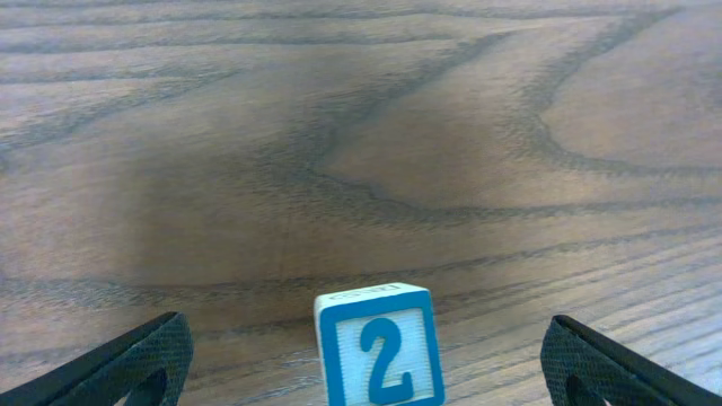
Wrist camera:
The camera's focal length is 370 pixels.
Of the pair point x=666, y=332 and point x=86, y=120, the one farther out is point x=666, y=332.
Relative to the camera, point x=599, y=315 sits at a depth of 13.7 cm.
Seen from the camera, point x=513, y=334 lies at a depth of 13.0 cm.
